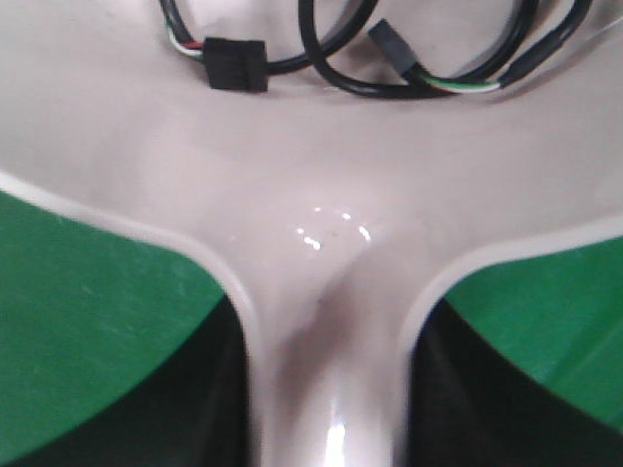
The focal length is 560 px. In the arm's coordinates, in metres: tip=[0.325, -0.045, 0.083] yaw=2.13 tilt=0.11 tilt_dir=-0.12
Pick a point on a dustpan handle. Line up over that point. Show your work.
Dustpan handle: at (325, 378)
Going straight down, the gripper lands at: (329, 310)
Gap right in the image ≈ 0.000 m
Gap up in the image ≈ 0.006 m, after correcting for the viewing angle (in raw pixels, the point is below the landing spot)
Image right, in the arm's axes = (cos(yaw), sin(yaw)) = (cos(2.13), sin(2.13)) = (-0.531, 0.848)
Image up, in the arm's axes = (-sin(yaw), cos(yaw)) = (-0.848, -0.531)
Move = gap right × image right + gap up × image up = 0.000 × (-0.531, 0.848) + 0.006 × (-0.848, -0.531) = (-0.005, -0.003) m
Target = tip + move = (0.325, -0.045) + (-0.005, -0.003) = (0.320, -0.048) m
Distance to move = √((-0.005)² + (-0.003)²) = 0.006 m
Lined up before the move (within 0.02 m)? 0.006 < 0.02, so yes
